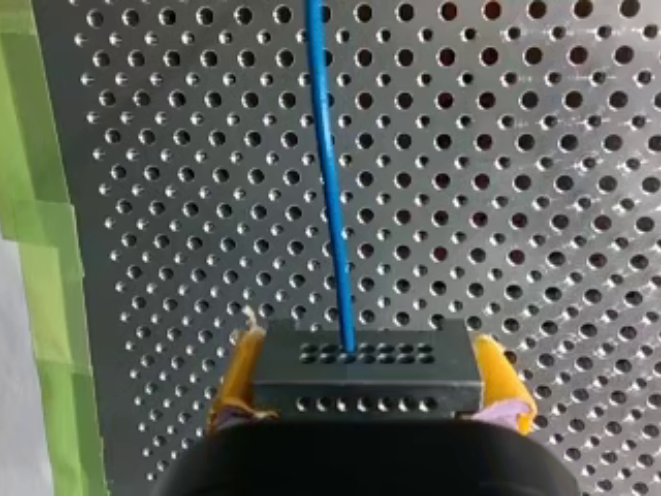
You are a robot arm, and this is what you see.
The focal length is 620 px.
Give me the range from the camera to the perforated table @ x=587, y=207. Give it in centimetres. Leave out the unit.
30.9

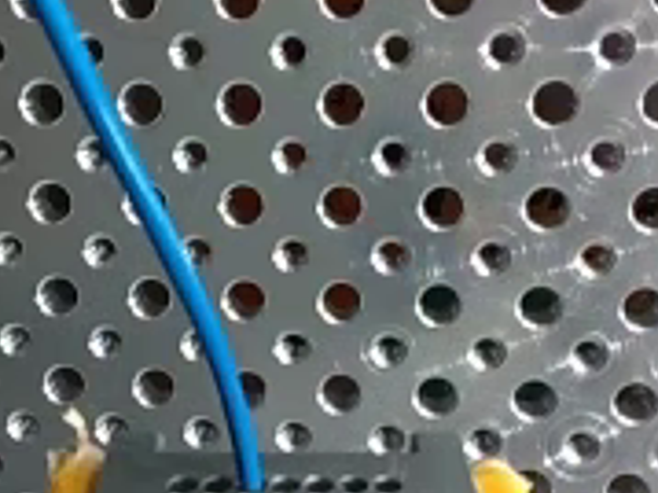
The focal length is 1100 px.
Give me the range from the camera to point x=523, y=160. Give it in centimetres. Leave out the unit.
21.9

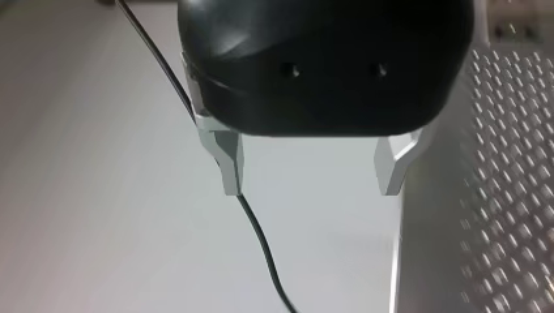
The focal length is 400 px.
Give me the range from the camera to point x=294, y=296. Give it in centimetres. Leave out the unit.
31.8

